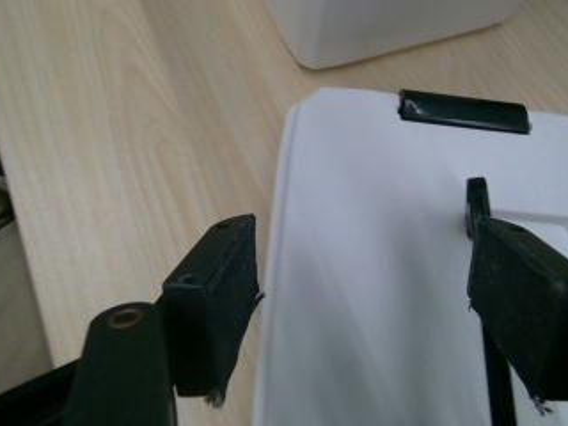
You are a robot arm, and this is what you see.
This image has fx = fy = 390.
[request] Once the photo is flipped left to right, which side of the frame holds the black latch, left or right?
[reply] Left
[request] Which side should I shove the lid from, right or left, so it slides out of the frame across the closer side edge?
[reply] Left
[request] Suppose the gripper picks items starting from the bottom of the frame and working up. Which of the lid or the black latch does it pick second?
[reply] The black latch
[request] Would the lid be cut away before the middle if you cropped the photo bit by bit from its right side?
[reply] Yes
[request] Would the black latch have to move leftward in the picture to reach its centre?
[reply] Yes
